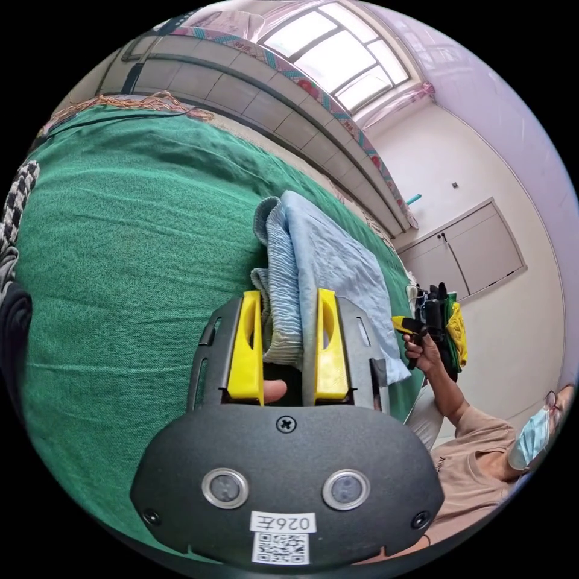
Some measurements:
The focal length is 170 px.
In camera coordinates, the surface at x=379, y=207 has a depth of 8.3 ft.
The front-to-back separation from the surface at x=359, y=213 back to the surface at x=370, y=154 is 0.8 ft.
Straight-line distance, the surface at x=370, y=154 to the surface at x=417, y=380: 7.7 ft.
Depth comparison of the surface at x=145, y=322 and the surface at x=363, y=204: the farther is the surface at x=363, y=204.
